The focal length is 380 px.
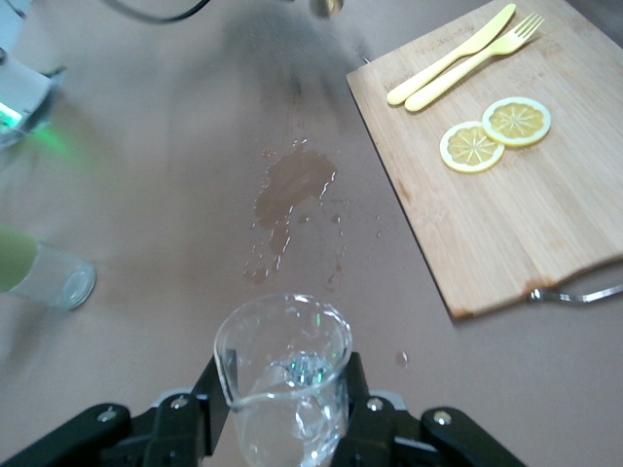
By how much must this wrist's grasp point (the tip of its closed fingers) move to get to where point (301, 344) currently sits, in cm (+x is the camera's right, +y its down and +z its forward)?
(0.5, -0.9, 1.1)

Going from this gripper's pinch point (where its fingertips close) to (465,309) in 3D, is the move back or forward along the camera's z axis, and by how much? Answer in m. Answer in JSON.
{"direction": "forward", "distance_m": 0.137}

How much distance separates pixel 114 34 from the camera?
33.61 inches

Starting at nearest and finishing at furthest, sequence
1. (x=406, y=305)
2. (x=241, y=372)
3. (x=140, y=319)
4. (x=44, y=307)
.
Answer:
(x=241, y=372), (x=406, y=305), (x=140, y=319), (x=44, y=307)

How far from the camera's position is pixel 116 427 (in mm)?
103

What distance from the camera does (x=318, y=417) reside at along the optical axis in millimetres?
142

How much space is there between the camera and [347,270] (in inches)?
14.74

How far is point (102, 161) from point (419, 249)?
0.556 metres

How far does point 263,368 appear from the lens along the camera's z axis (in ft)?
0.537

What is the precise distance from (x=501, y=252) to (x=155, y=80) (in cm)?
65.9

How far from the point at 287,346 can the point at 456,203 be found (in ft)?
0.770

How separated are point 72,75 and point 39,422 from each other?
740 millimetres

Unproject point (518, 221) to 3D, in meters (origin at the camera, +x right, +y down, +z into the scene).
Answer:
(0.172, -0.012, 0.315)

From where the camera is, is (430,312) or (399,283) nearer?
(430,312)

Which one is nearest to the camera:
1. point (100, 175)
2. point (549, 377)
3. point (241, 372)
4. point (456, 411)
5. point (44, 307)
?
point (456, 411)

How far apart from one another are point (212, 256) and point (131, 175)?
0.242 m

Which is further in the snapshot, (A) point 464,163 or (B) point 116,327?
(B) point 116,327

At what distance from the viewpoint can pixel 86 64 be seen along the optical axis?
839 millimetres

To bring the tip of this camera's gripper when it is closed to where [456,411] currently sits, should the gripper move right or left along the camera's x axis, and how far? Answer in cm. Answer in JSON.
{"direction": "right", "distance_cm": 5.2}

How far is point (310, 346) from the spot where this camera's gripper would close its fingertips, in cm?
1.6

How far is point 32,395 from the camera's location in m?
0.461

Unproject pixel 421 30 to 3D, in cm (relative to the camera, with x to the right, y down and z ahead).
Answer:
(13.9, -26.4, 48.1)

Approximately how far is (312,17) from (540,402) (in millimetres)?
584

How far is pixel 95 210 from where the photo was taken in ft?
1.905

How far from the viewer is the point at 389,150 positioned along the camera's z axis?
0.397 meters

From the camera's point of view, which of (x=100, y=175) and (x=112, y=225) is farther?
(x=100, y=175)

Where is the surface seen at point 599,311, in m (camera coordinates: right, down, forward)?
(0.214, 0.058, 0.280)
